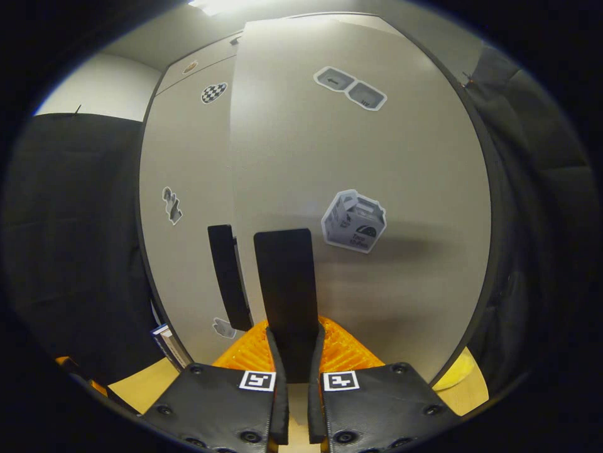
How far is pixel x=397, y=253 from where the picture was taken?
It's 14.0 cm away.
Next: pixel x=156, y=254 or pixel x=377, y=163, which is closer to the camera?
I'd say pixel x=377, y=163.
What is the true 3D distance from pixel x=372, y=343 to pixel x=377, y=163?
~17.9 cm
At what distance from the camera does pixel x=409, y=179 appear?
Somewhere near 12.8 cm.
